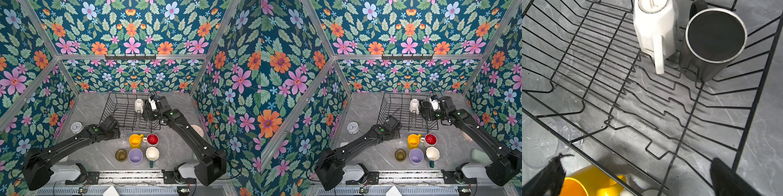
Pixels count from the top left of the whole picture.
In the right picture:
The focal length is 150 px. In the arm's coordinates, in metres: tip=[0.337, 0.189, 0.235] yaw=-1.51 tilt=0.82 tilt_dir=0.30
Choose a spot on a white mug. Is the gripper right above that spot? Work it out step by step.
White mug: at (654, 21)
Where the gripper would land: (661, 144)
Error right in the picture ≈ 0.011 m, ignoring height (the point only appears left of the landing spot because of the viewpoint)
Error up in the picture ≈ 0.165 m
Picture right, in the arm's axes = (cos(yaw), sin(yaw)) = (cos(-1.51), sin(-1.51)) = (0.061, -0.998)
Picture up, in the arm's axes = (-sin(yaw), cos(yaw)) = (0.998, 0.061)
Move = error right × picture right + error up × picture up = 0.011 × (0.061, -0.998) + 0.165 × (0.998, 0.061) = (0.165, -0.001) m
New position = tip + move = (0.337, 0.189) + (0.165, -0.001) = (0.502, 0.188) m
Distance to move = √(0.165² + (-0.001)²) = 0.165 m
Lined up (within 0.02 m)? 0.165 ≥ 0.02, so no
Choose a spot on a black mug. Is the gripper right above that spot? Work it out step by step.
Black mug: at (713, 37)
Where the gripper would land: (661, 144)
Error right in the picture ≈ 0.089 m
Error up in the picture ≈ 0.134 m
Picture right, in the arm's axes = (cos(yaw), sin(yaw)) = (cos(-1.51), sin(-1.51)) = (0.061, -0.998)
Picture up, in the arm's axes = (-sin(yaw), cos(yaw)) = (0.998, 0.061)
Move = error right × picture right + error up × picture up = 0.089 × (0.061, -0.998) + 0.134 × (0.998, 0.061) = (0.139, -0.081) m
New position = tip + move = (0.337, 0.189) + (0.139, -0.081) = (0.476, 0.108) m
Distance to move = √(0.139² + (-0.081)²) = 0.161 m
Lined up (within 0.02 m)? 0.161 ≥ 0.02, so no
